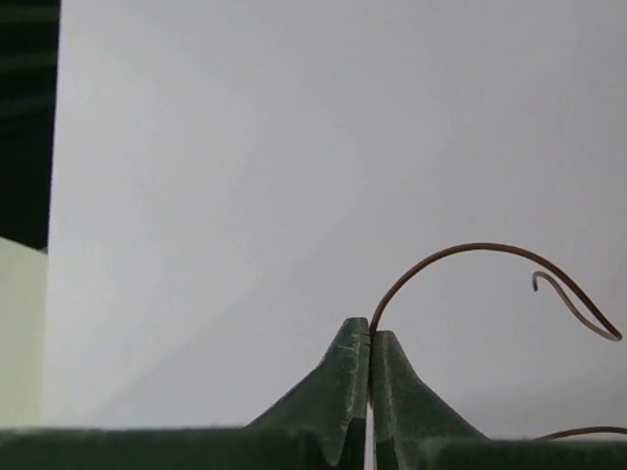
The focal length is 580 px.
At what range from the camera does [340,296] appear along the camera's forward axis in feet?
1.665

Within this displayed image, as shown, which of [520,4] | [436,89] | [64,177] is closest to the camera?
[520,4]

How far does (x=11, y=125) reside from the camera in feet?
5.318

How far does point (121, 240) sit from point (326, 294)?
7.73 inches

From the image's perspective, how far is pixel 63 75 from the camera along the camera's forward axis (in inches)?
19.90

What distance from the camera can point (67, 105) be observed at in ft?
1.691

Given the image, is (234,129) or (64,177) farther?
(64,177)

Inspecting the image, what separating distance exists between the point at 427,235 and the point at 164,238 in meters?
0.237

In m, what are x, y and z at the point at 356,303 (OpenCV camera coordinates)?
(0.039, 0.061, 0.506)

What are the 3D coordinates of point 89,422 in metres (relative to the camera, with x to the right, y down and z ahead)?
(-0.244, 0.207, 0.647)

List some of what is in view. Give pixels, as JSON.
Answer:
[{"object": "single wire", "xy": [466, 248]}]

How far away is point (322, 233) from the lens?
0.490 metres

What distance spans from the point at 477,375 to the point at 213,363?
0.255m

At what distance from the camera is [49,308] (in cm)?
60.2

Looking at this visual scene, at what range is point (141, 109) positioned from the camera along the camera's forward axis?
49.8 centimetres

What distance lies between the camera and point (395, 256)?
47.9cm

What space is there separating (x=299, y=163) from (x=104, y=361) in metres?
0.306

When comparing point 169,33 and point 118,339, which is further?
point 118,339
